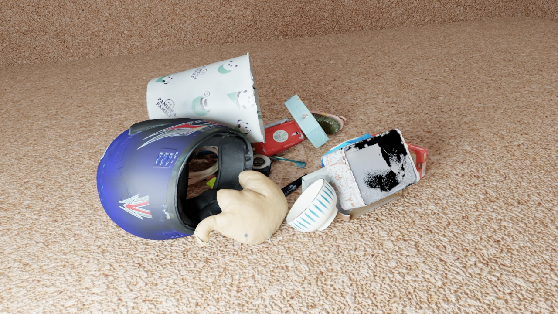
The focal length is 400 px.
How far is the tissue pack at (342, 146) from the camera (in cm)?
102.1
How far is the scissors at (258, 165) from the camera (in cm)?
109.6
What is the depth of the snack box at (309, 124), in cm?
120.4
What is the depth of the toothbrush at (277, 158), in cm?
111.9
